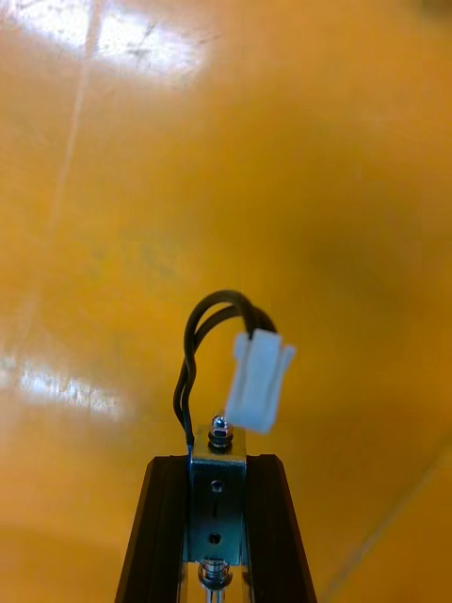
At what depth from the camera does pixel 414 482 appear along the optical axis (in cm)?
14.1

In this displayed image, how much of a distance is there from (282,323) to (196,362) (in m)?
0.031

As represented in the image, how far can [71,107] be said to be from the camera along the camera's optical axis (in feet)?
0.314

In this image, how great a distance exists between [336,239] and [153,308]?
0.194ft

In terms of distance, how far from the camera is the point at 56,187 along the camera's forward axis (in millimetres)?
103

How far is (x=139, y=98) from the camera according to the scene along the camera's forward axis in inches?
3.73

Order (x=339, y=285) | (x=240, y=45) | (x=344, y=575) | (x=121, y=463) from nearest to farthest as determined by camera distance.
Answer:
(x=240, y=45), (x=339, y=285), (x=121, y=463), (x=344, y=575)

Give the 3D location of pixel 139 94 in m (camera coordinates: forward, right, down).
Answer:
(0.095, -0.020, -0.051)

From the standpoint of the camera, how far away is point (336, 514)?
0.484 feet

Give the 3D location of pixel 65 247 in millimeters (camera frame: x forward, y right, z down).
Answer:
(109, -45, -13)

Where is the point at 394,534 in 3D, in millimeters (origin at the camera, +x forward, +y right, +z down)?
(151, 73, 100)

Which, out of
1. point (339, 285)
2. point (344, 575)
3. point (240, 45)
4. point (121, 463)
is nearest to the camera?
point (240, 45)

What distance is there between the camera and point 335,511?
0.482ft

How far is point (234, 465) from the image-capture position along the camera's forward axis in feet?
0.298

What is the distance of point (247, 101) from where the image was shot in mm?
95

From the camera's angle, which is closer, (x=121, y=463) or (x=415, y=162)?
(x=415, y=162)

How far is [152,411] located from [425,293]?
9.8 cm

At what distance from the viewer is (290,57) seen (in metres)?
0.092

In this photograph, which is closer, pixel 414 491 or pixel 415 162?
pixel 415 162

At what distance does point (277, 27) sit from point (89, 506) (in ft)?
0.568

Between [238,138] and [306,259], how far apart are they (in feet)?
0.129

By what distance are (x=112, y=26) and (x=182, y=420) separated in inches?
4.65
